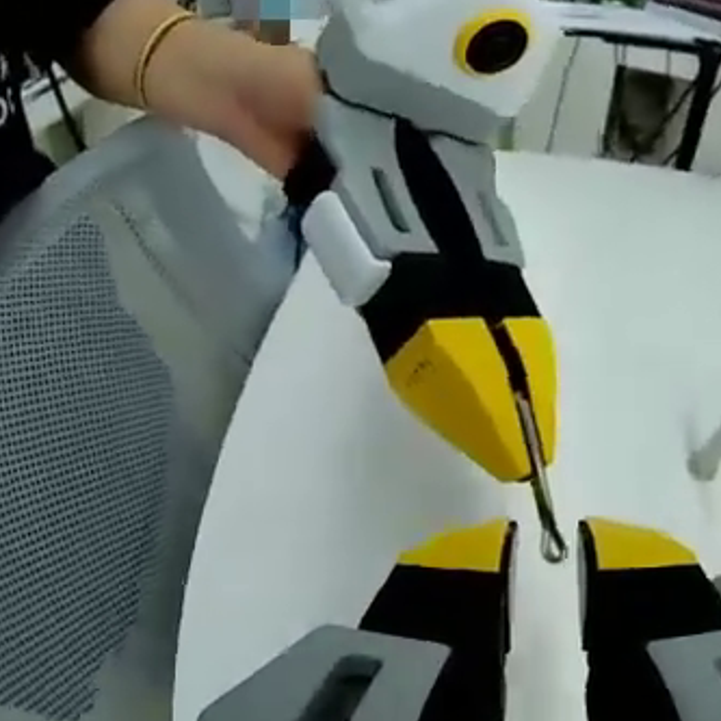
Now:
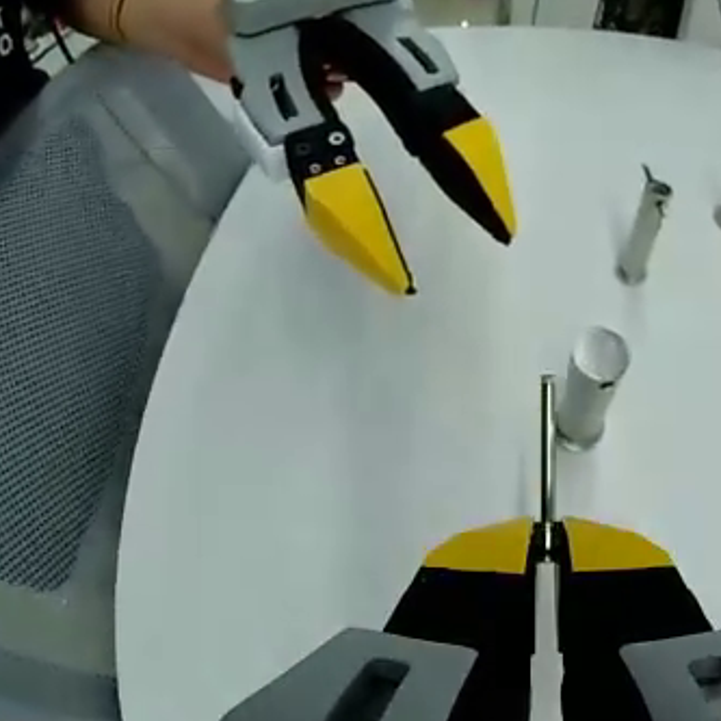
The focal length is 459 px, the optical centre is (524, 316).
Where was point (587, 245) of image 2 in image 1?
[657, 436]
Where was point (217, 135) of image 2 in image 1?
[240, 254]
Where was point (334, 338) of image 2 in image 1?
[406, 541]
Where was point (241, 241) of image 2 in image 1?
[280, 402]
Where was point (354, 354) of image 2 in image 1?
hidden
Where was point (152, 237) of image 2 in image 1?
[170, 371]
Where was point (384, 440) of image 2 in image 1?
hidden
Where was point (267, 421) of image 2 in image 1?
hidden
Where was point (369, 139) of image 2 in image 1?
hidden
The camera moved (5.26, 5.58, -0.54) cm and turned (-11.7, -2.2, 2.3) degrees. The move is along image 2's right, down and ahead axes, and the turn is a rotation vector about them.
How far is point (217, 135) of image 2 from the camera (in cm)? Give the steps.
Match in image 1: (240, 254)
Lens distortion: too large to triangulate
Depth by eye ≈ 29.6 cm
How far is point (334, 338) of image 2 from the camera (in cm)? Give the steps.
Match in image 1: (406, 541)
Lens distortion: too large to triangulate
Depth by eye ≈ 22.1 cm
